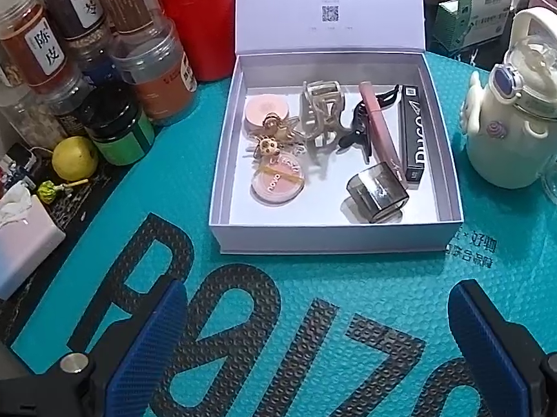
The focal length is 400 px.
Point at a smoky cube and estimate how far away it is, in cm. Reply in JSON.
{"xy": [376, 194], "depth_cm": 36.7}
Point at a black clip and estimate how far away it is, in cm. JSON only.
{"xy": [359, 119], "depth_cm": 43.6}
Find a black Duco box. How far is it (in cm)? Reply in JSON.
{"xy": [413, 135], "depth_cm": 41.3}
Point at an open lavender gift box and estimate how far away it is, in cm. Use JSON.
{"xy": [334, 238], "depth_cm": 34.6}
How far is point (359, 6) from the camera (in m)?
0.433
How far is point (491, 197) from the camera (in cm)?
40.2
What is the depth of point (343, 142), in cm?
43.0
